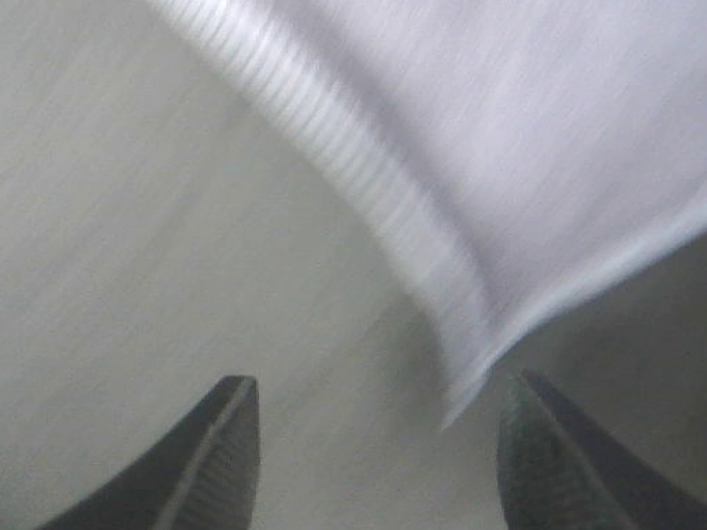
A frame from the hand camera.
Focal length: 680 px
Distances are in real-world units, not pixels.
range point (x=440, y=481) to point (x=325, y=508):
3.5 centimetres
point (x=436, y=277) distance from lens:
18.7 centimetres
point (x=244, y=262) distance from point (x=84, y=218):
5.1 centimetres
point (x=410, y=36) depth (from camera):
17.9 centimetres
estimated depth of point (x=440, y=481):
19.5 centimetres
point (x=325, y=508) range from camera:
20.3 centimetres
depth at point (x=414, y=289):
18.9 centimetres
